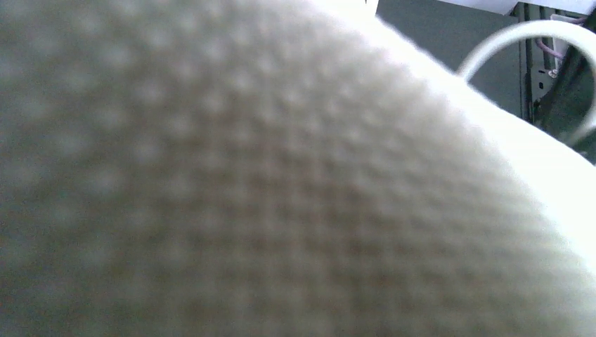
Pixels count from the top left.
What is the Euclidean distance between the surface at <481, 27> and the surface at <476, 15>, in metres?

0.037 m

What is the Euclidean distance between the surface at <464, 33> and the surface at <532, 105>, in metres?

0.191 m

What is the Euclidean distance between the surface at <499, 85> and the surface at <478, 83>, in metres?

0.034 m

Distance of the surface at <481, 27> from the lens, in metres?

0.576 m

What is the depth value of the surface at <499, 85>, in metres?

0.497 m

Let me know the depth of the surface at <532, 105>. I need it in metres.

0.468 m

Do you think the surface at <478, 83> or the surface at <476, 15> is closer to the camera?

The surface at <478, 83>

